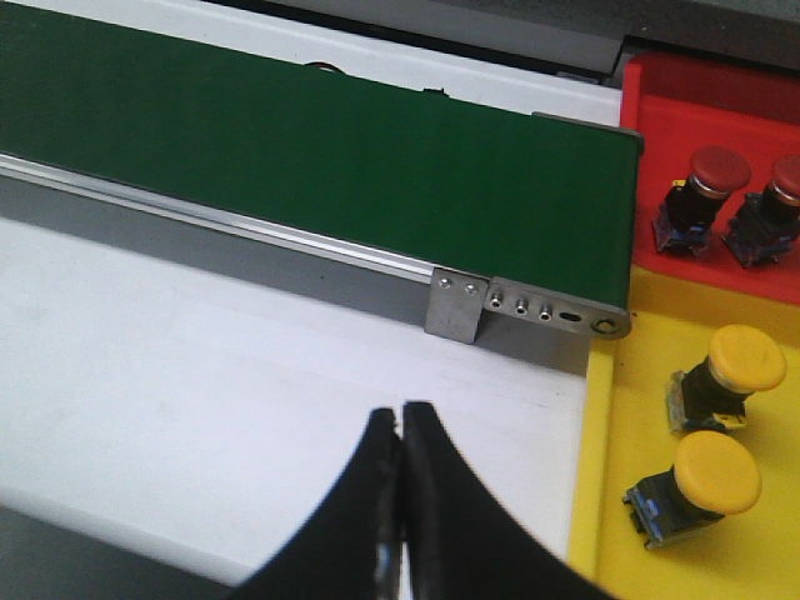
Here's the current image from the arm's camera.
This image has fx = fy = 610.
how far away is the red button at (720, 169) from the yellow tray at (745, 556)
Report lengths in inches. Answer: 9 in
